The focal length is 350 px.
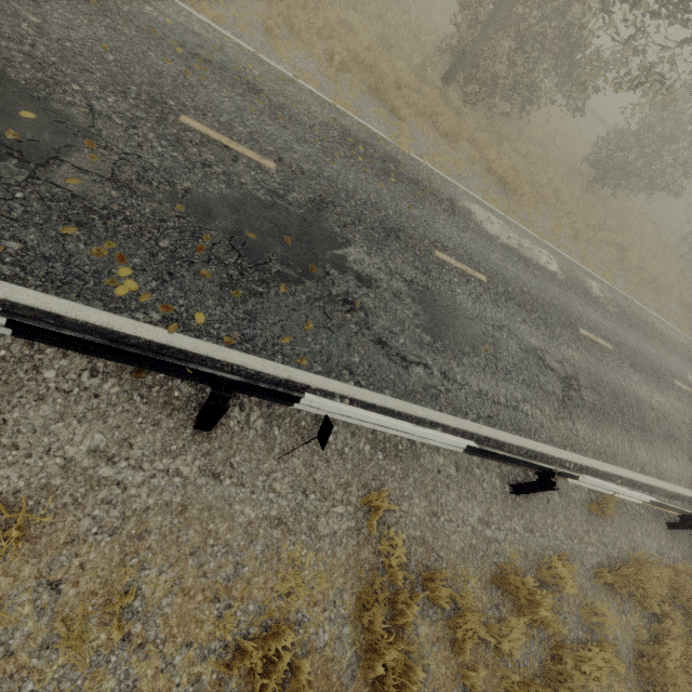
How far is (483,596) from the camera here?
182 inches

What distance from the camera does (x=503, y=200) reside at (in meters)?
11.4

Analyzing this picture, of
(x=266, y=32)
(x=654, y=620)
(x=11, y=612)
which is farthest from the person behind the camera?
(x=266, y=32)

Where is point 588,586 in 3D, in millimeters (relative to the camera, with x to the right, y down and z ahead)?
(3963, 3927, 5648)

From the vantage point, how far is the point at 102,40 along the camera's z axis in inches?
206

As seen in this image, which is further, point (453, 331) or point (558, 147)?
point (558, 147)

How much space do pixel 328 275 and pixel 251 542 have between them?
373cm

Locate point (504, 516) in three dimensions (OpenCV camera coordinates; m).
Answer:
(2.48, 2.66, 5.41)

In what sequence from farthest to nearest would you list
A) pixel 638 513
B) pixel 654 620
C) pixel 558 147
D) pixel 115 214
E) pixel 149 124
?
pixel 558 147
pixel 638 513
pixel 654 620
pixel 149 124
pixel 115 214

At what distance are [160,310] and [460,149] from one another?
11.5m

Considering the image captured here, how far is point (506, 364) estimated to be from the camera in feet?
22.5

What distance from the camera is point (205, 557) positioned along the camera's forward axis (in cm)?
331

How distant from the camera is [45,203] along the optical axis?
3805 mm

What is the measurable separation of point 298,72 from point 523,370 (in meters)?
8.70

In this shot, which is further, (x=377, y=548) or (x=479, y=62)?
(x=479, y=62)

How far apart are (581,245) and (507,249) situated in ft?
20.7

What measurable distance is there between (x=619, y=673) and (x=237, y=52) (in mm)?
12608

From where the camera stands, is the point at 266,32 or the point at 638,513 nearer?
the point at 638,513

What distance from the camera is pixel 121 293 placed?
12.5ft

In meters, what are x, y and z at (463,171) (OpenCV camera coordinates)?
(3.69, -5.49, 10.88)

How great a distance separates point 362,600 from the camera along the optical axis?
3.73 meters

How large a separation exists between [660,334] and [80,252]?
17039 mm

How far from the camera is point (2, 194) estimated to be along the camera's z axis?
363 centimetres
